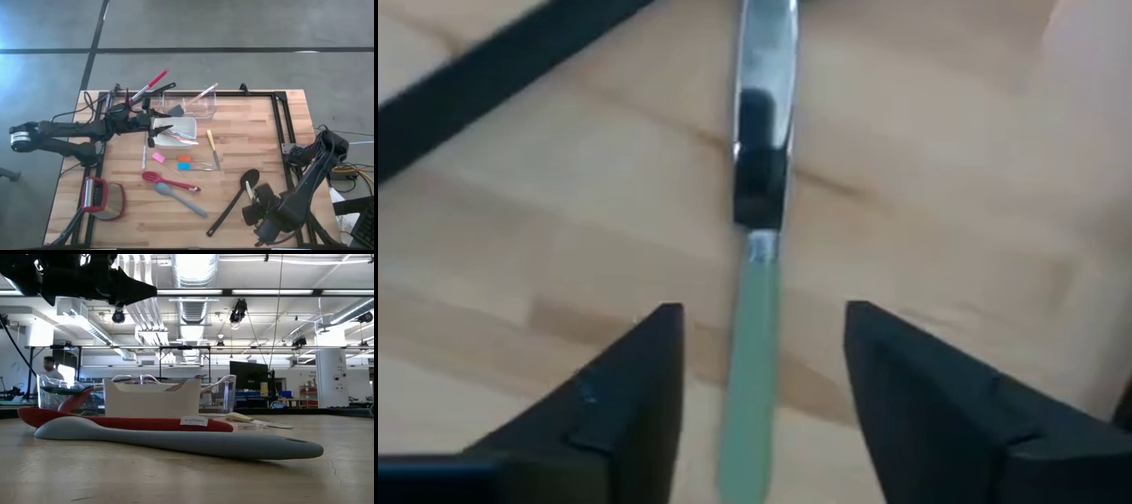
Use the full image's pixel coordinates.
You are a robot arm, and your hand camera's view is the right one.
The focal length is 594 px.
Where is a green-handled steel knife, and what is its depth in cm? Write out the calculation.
Pixel: (757, 236)
Edges: (733, 208), (783, 212)
Size in pixels = sqrt((783 - 733)^2 + (212 - 208)^2) = 50 px
Real size ≈ 1.7 cm
Distance from the camera = focal length * real size / size in pixels = 594 * 1.7 / 50 = 20.2 cm
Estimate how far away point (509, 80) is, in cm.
17.8
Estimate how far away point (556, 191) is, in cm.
20.1
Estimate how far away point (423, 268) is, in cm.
20.5
